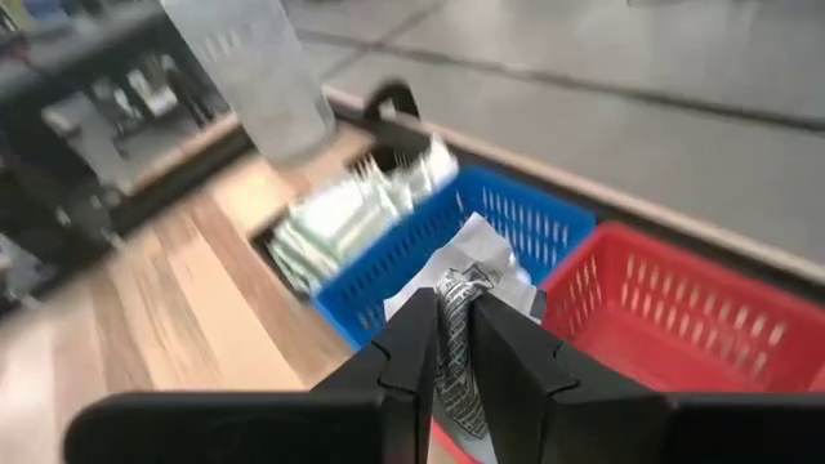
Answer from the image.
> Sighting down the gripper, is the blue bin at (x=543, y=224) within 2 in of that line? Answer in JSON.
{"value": false}
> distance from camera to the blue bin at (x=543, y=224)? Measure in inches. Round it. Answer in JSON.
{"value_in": 11}
